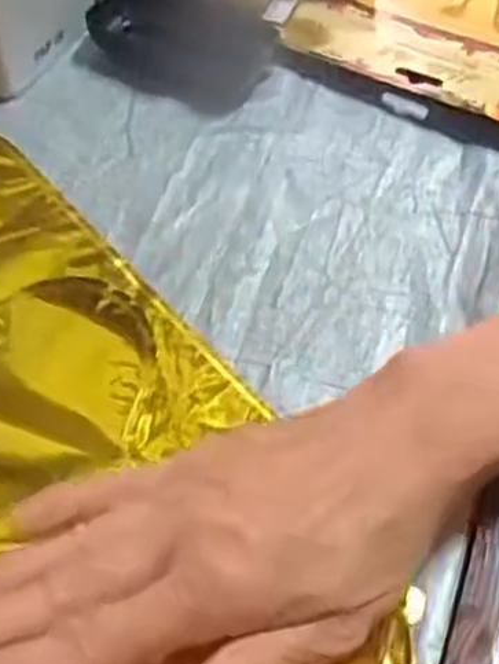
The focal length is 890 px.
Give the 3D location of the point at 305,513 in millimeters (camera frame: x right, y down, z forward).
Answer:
(18, 58, 292)

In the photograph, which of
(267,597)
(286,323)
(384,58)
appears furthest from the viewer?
(384,58)

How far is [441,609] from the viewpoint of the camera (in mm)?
328

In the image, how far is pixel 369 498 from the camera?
29.5 centimetres

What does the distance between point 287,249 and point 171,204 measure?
0.219 feet

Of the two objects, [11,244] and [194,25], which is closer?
[11,244]

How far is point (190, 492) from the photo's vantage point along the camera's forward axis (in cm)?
31.1

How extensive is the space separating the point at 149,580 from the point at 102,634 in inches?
0.83

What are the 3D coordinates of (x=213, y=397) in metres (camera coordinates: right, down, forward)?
(-0.015, 0.028, 0.385)

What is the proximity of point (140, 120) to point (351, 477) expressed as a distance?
0.27 m

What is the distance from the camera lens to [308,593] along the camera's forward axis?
0.28 metres

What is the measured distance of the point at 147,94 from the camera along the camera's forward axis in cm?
49.8

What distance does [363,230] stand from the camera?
43.8 cm

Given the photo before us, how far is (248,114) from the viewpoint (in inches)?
19.02

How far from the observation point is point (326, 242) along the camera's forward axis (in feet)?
1.43

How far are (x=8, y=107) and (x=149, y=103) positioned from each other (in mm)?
79

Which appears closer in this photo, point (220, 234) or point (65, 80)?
point (220, 234)

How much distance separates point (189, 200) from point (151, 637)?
0.23 meters

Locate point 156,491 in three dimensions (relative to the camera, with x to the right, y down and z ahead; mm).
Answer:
(-33, 56, 318)

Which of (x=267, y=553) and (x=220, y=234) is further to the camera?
(x=220, y=234)

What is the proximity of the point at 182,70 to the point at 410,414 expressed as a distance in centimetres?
28.4

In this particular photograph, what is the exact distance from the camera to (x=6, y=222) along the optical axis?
443mm

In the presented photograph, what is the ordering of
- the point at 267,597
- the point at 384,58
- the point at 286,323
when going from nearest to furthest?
1. the point at 267,597
2. the point at 286,323
3. the point at 384,58
